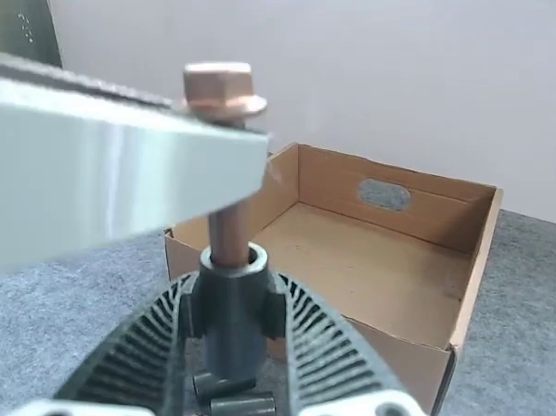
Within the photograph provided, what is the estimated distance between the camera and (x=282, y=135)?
56.1 centimetres

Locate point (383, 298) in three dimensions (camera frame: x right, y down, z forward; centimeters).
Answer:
(8.0, 6.9, 31.5)

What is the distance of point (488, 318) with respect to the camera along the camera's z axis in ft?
0.944

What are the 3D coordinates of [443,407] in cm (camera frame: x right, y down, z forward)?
(9.2, 11.1, 23.3)

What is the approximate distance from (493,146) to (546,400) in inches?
10.89

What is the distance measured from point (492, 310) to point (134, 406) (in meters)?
0.281

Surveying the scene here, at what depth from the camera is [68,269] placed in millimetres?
355

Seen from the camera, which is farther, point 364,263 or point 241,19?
point 241,19

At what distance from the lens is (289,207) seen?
0.433m

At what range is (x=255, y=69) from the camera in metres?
0.537

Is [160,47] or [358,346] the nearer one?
[358,346]

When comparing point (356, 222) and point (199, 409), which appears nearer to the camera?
point (199, 409)

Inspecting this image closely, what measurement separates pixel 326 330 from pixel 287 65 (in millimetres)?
462

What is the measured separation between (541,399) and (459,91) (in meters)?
0.304

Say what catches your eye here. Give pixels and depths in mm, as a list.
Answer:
- bolt [222, 93]: 98 mm
- grey sleeve [232, 301]: 113 mm
- box [393, 338]: 205 mm

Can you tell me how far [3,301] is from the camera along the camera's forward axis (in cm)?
32.3

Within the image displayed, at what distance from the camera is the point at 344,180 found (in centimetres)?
40.7

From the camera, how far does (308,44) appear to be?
0.488m
